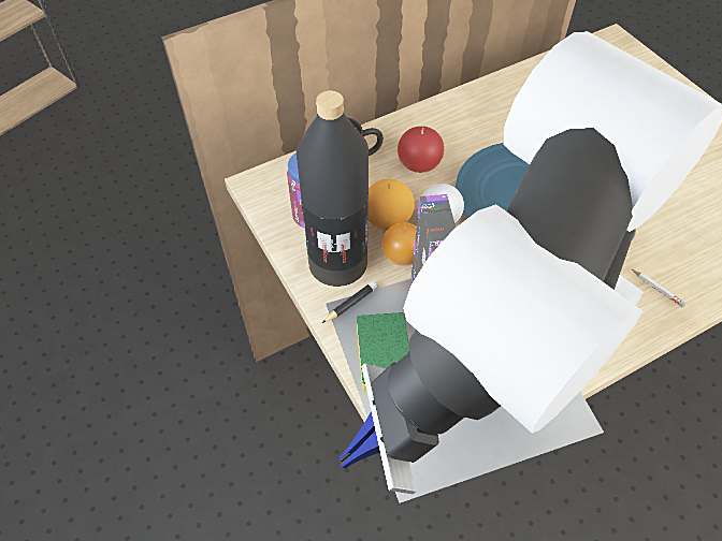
Question: Find the depth of the sponge at (381, 339). In inches, please.
Answer: 35.0 inches

Question: The pencil at (660, 289) to the sponge at (381, 339), how far? In inches, please.
Answer: 16.1 inches

Question: Which is closer to where the photo was taken from, the marker at (351, 301) or the bottle at (334, 193)?
Answer: the bottle

